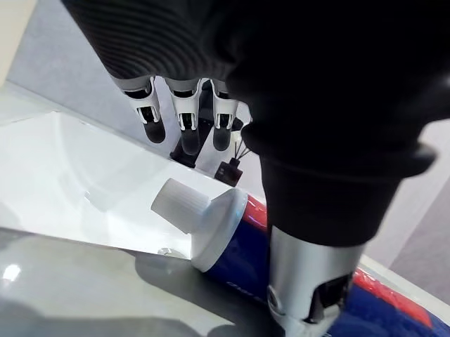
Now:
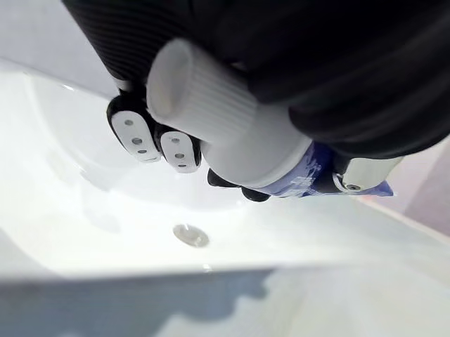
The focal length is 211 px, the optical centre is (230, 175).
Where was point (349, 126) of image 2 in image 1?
on the gripper
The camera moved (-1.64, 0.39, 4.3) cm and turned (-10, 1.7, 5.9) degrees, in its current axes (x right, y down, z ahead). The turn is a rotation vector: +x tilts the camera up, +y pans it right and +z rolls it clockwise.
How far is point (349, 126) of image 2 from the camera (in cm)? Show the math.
Same point in image 1: it moves with the camera, so can't triangulate
Depth by eye ≈ 5.4 cm
